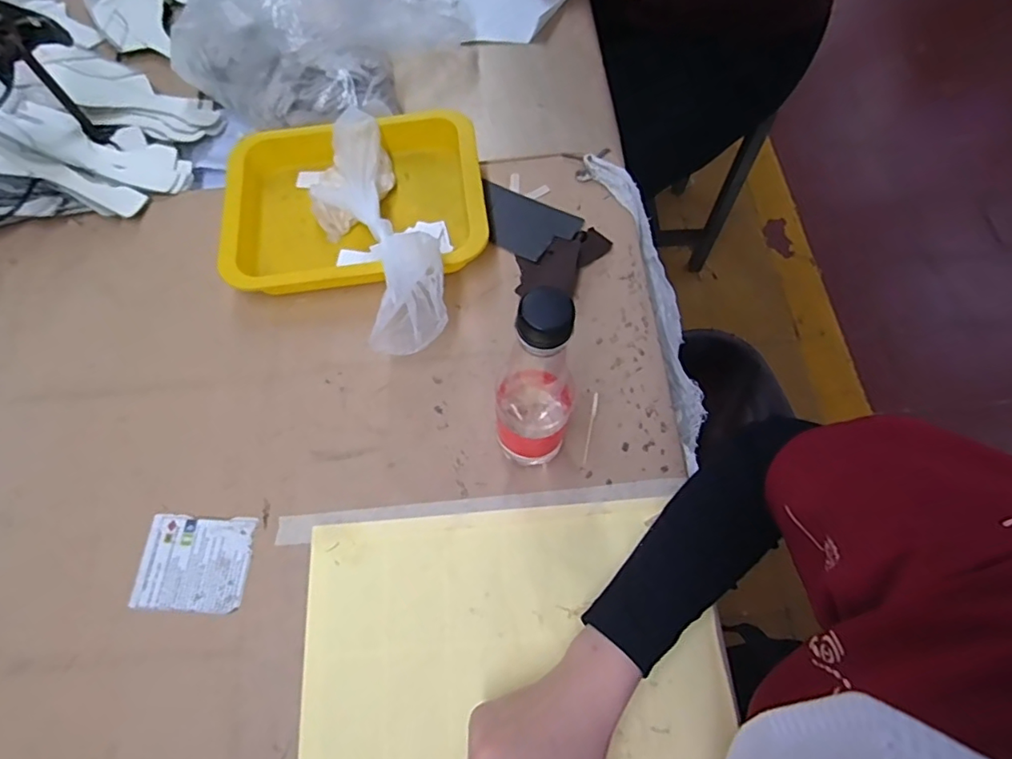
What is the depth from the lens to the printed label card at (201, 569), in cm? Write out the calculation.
Edge pixels: (139, 564), (250, 564)
Physical size across the view ≈ 9.2 cm
Apparent size = 250 − 139 = 111 px
Focal length ≈ 550 px
Distance from the camera = focal length × physical size / apparent size = 550 × 9.2 / 111 = 45.6 cm
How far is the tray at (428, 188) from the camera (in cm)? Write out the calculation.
Edge pixels: (220, 220), (482, 188)
Physical size across the view ≈ 27.1 cm
Apparent size = √((482 − 220)² + (220 − 188)²) = 264 px
Distance from the camera = focal length × physical size / apparent size = 550 × 27.1 / 264 = 56.5 cm
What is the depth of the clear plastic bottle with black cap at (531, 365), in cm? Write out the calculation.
Edge pixels: (536, 287), (531, 465)
Physical size across the view ≈ 12.4 cm
Apparent size = √((536 − 531)² + (465 − 287)²) = 178 px
Distance from the camera = focal length × physical size / apparent size = 550 × 12.4 / 178 = 38.3 cm
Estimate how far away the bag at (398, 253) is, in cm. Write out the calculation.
Edge pixels: (335, 121), (426, 347)
Physical size across the view ≈ 23.8 cm
Apparent size = √((426 − 335)² + (347 − 121)²) = 244 px
Distance from the camera = focal length × physical size / apparent size = 550 × 23.8 / 244 = 53.6 cm
